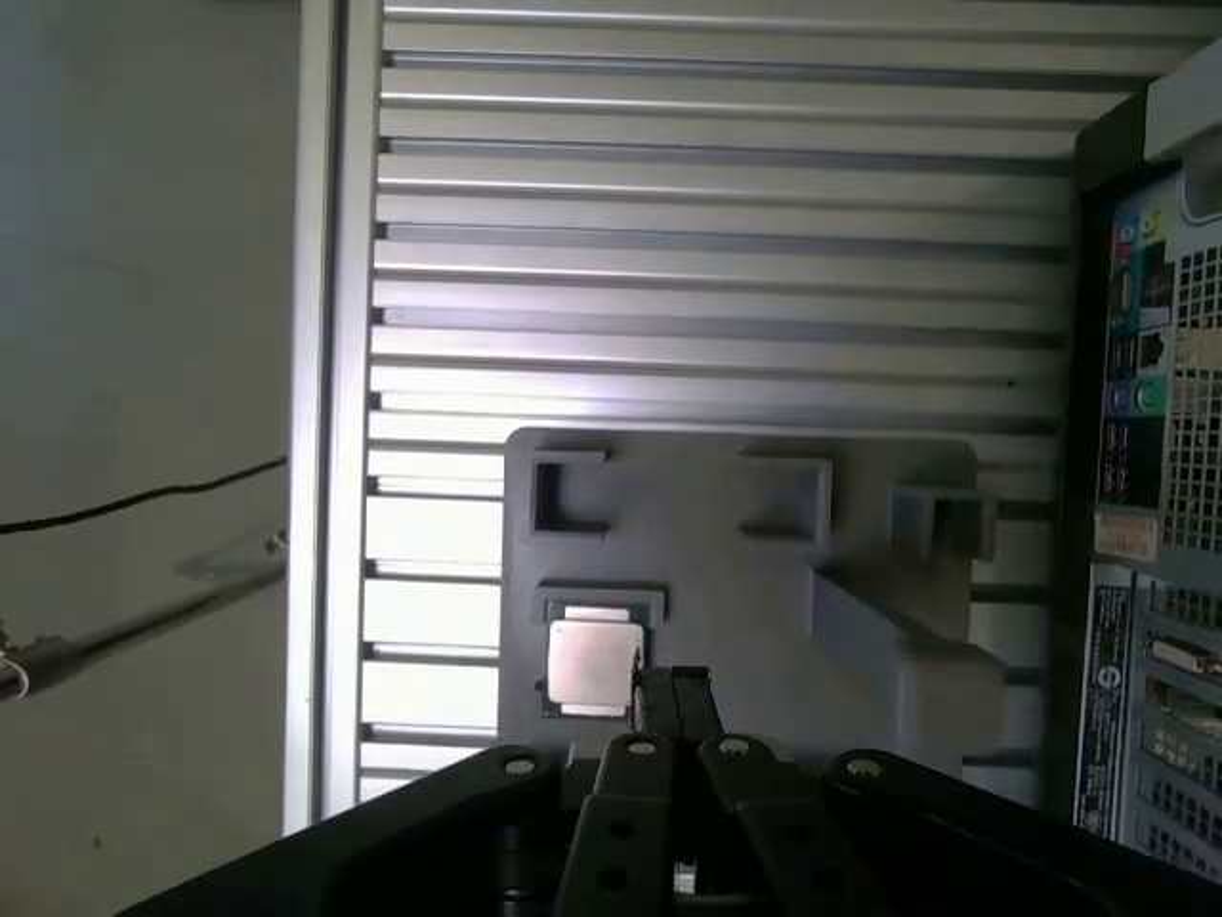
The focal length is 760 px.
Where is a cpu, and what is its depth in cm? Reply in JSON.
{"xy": [590, 665], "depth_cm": 33.6}
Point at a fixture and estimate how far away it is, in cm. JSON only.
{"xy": [762, 610], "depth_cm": 34.8}
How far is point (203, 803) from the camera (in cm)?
123.6
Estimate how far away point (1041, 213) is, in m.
0.34
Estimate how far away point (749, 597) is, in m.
0.35
